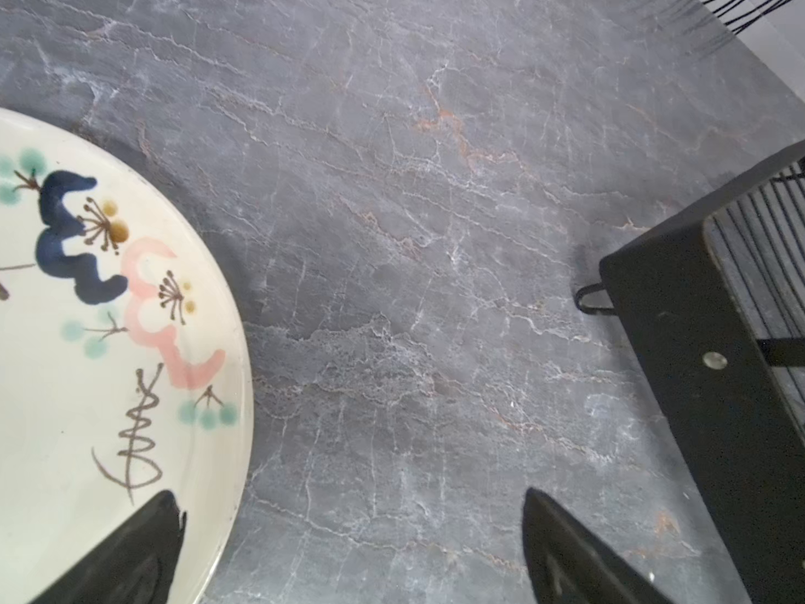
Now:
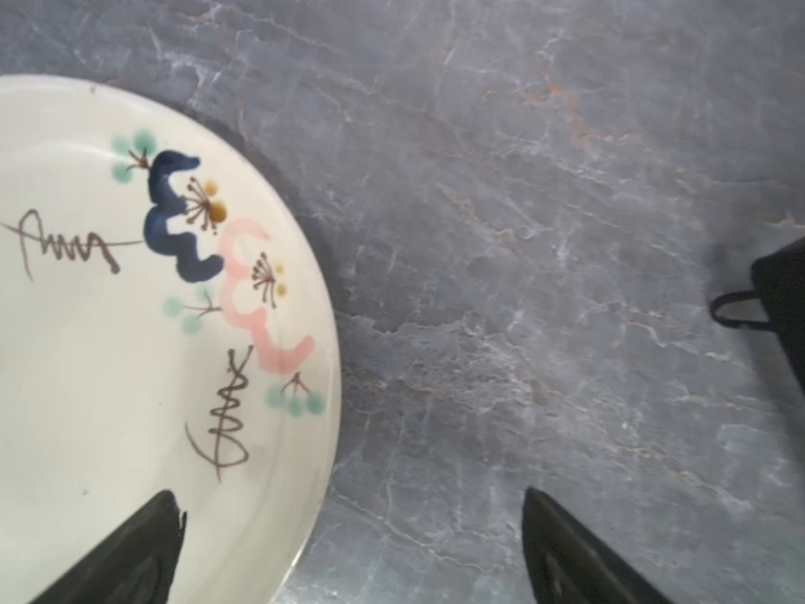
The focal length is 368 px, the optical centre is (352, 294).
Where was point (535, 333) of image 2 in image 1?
[435, 330]
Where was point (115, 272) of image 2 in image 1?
[3, 298]
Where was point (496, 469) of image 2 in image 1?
[405, 456]
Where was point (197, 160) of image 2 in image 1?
[93, 180]
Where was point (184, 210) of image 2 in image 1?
[81, 230]
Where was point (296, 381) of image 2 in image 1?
[208, 394]
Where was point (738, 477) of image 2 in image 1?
[601, 437]
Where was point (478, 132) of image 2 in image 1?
[378, 151]
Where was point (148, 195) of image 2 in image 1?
[39, 217]
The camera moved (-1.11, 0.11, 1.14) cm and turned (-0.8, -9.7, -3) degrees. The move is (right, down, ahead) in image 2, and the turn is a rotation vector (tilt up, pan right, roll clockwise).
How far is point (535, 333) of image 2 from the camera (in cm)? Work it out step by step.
In image 1: (435, 330)
Lens distortion: small
Corrected for the turn = (435, 330) rotated by (0.8, 9.7, 3) degrees = (502, 333)
Shift in x = 502 − 535 = -33 px
Pixels from centre = 502 − 352 = 150 px
Depth = (focal length × move right − pixels from centre × move ahead) ÷ shift = (368 × (-1.11) − 150 × 1.14) ÷ (-33) = (-408.48 − 171) ÷ (-33) = -579.48 ÷ (-33) = 17.6 cm
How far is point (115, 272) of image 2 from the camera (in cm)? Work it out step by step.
In image 1: (3, 298)
Lens distortion: small
Corrected for the turn = (3, 298) rotated by (0.8, 9.7, 3) degrees = (106, 278)
Shift in x = 106 − 115 = -9 px, too small to triangulate
Depth ≈ 13.7 cm
